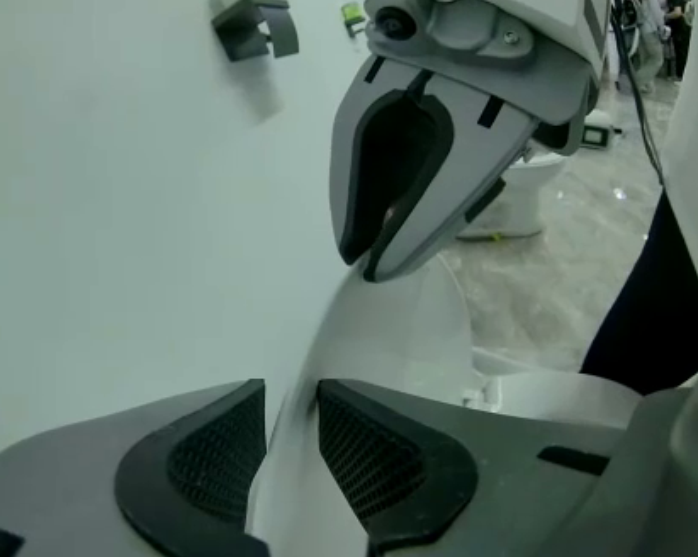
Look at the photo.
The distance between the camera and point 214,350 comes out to 40 centimeters.
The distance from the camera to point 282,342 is 60 centimeters.
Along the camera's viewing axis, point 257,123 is 48 centimeters out.
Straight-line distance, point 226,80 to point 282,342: 59 centimeters.
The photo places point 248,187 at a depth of 47 centimeters.
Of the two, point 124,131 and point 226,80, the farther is point 226,80.
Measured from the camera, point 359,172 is 13 centimeters away.
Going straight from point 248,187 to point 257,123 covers 16 centimeters.
